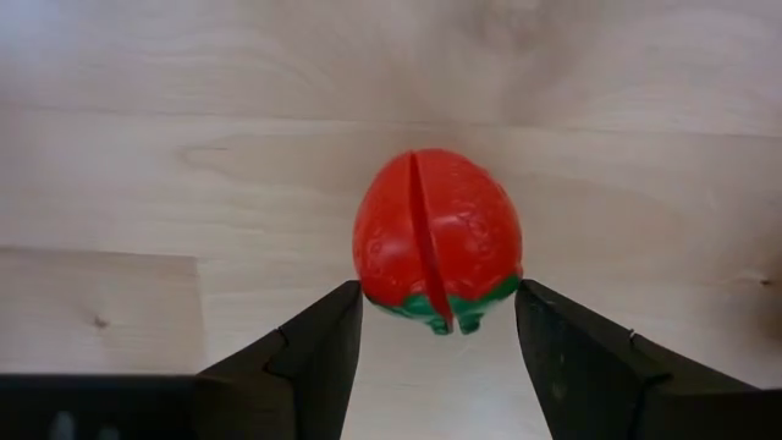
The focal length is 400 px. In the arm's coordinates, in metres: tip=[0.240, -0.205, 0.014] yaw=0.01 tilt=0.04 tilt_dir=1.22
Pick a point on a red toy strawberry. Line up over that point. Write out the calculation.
Red toy strawberry: pixel (435, 231)
Spot straight below the gripper: (431, 292)
Gap right in the image ≈ -0.001 m
Gap up in the image ≈ 0.023 m
Image right, in the arm's axes = (cos(yaw), sin(yaw)) = (cos(0.01), sin(0.01)) = (1.000, 0.010)
Image up, in the arm's axes = (-sin(yaw), cos(yaw)) = (-0.010, 1.000)
Move = gap right × image right + gap up × image up = -0.001 × (1.000, 0.010) + 0.023 × (-0.010, 1.000) = (-0.001, 0.023) m
Goal = tip + move = (0.240, -0.205) + (-0.001, 0.023) = (0.239, -0.182) m
Distance to move = √((-0.001)² + 0.023²) = 0.023 m
Lined up to begin with (within 0.02 m)? 0.023 ≥ 0.02, so no
